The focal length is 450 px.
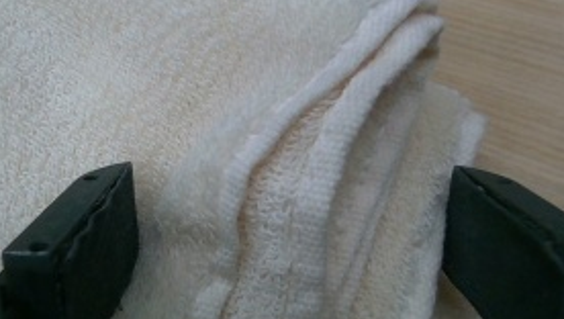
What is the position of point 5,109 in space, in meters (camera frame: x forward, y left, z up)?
(0.087, 0.057, 0.010)

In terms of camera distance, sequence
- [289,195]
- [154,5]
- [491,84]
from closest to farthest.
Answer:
[289,195]
[154,5]
[491,84]

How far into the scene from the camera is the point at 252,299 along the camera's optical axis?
0.245ft

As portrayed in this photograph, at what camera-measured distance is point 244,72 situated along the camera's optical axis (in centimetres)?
8.7

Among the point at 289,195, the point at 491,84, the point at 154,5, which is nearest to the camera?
the point at 289,195

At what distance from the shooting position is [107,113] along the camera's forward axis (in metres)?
0.088

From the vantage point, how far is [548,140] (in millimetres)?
126

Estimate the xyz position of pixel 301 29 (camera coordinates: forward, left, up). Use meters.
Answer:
(0.089, -0.004, 0.026)

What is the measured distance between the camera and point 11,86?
0.292 ft

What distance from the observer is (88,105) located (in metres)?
0.088

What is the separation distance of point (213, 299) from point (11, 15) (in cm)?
7.6

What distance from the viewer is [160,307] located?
77 millimetres

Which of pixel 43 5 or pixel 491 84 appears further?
pixel 491 84

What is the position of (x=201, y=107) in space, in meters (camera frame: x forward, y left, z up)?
(0.086, 0.016, 0.010)

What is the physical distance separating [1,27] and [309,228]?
79 millimetres

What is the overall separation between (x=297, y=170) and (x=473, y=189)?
0.033m

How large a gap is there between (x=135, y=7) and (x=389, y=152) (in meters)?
0.062

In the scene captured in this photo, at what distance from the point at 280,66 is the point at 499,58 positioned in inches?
3.41

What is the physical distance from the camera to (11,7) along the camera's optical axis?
9.6cm

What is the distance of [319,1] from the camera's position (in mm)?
90

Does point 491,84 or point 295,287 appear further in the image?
point 491,84

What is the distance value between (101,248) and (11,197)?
0.091ft
